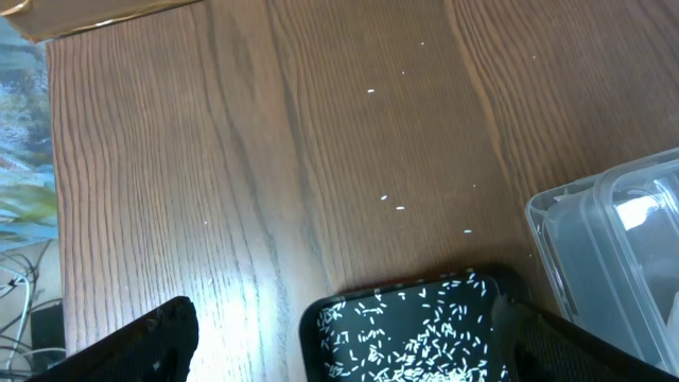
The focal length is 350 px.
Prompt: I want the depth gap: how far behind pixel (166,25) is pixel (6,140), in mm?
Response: My estimate is 281 millimetres.

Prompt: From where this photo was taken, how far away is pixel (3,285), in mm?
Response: It's about 1161 millimetres away.

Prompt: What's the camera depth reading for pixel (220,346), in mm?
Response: It's 318 millimetres away.

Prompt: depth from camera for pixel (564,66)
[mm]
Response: Pixel (564,66) sits about 357 millimetres away.

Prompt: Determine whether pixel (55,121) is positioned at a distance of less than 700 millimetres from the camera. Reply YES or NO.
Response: YES

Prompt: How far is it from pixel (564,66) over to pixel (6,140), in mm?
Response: They're about 953 millimetres apart.

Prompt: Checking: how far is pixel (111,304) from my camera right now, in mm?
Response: It's 332 millimetres away.

